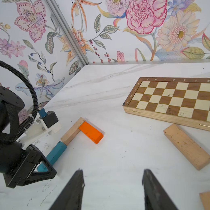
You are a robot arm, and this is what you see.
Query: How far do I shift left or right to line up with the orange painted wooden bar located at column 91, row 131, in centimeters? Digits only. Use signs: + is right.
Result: -6.2
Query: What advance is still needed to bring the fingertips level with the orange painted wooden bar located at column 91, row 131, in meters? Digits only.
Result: 0.250
